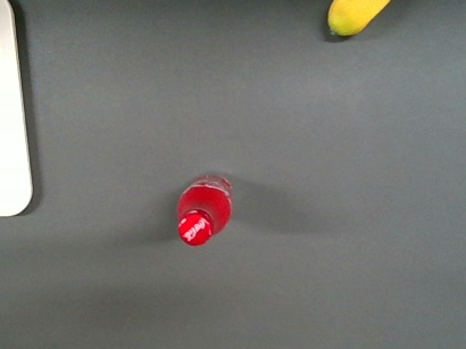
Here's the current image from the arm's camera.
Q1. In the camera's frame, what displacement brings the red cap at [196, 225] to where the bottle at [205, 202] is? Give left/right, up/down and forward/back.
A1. 0.7 cm right / 1.9 cm up / 2.7 cm forward

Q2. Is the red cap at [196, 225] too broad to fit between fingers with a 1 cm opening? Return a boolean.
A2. true

